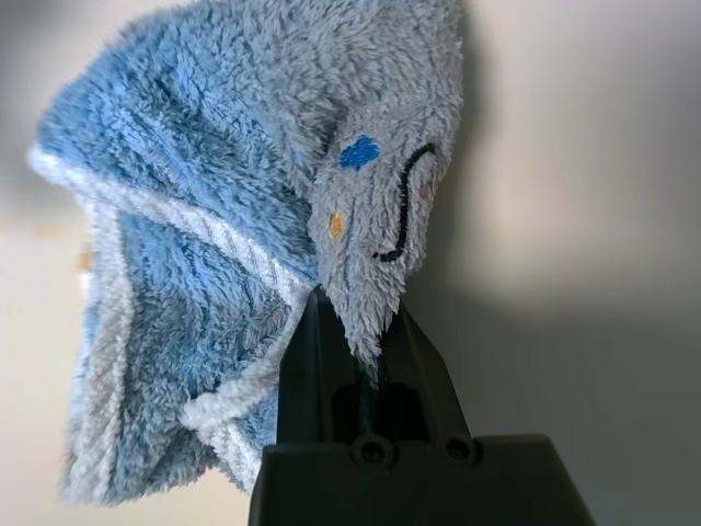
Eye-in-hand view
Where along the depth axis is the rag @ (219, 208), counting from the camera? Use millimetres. 114 millimetres.
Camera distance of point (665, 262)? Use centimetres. 12.8 centimetres.
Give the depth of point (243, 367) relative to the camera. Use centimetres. 12.0 centimetres.
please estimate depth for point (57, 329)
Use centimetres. 21.3 centimetres.
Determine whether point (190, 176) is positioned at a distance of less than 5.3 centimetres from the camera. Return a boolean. False
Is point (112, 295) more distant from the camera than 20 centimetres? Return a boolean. False
